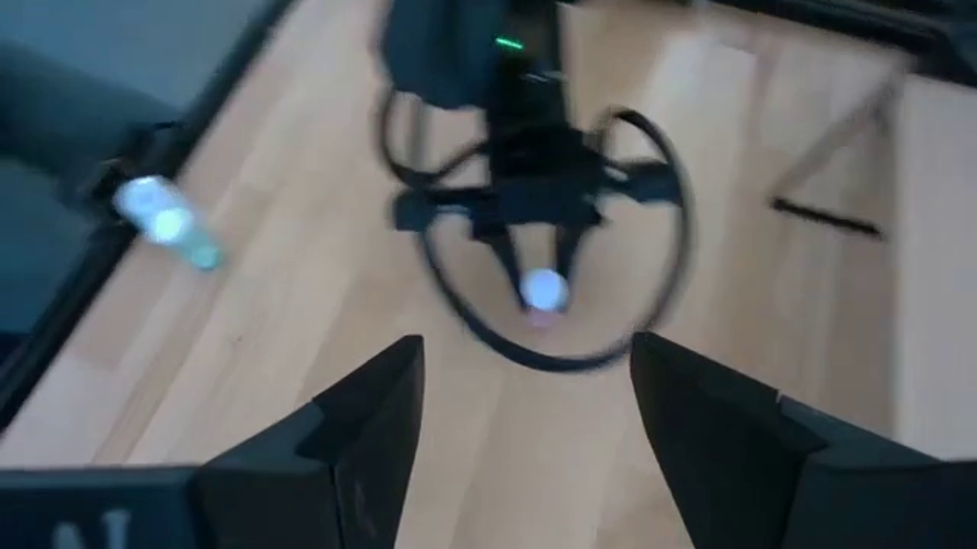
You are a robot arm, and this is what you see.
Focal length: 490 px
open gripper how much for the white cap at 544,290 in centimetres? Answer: ~3 cm
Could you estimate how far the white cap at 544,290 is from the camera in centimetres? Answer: ~33 cm
